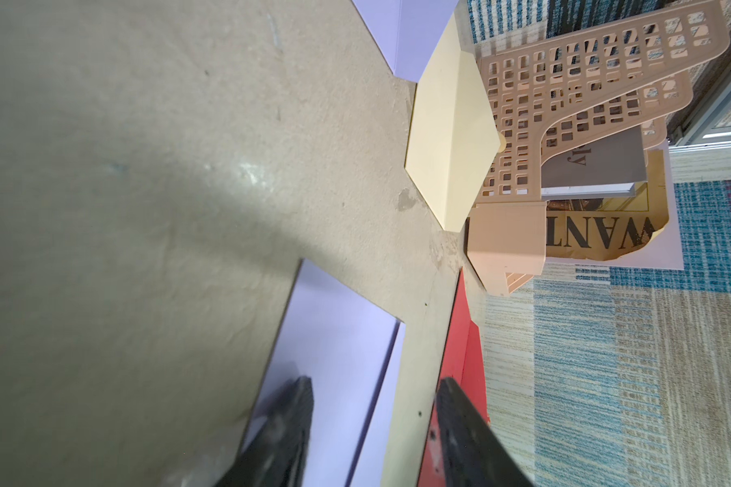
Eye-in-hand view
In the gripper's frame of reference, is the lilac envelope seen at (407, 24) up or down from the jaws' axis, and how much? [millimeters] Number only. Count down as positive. -121
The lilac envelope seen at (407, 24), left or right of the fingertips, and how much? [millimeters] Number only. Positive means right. 19
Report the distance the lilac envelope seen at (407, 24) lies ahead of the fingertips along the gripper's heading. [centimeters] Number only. 14.0
